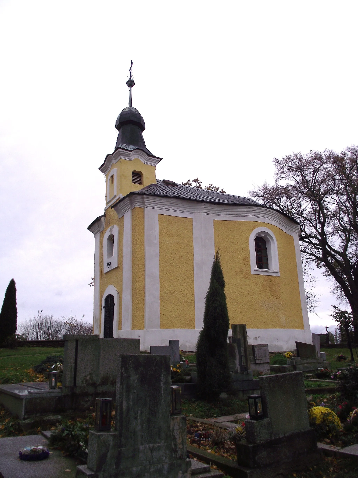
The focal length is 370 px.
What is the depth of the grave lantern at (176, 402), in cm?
330.7
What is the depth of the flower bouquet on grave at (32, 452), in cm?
360.9
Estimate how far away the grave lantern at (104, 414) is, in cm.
298.4
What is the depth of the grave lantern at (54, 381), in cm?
597.3
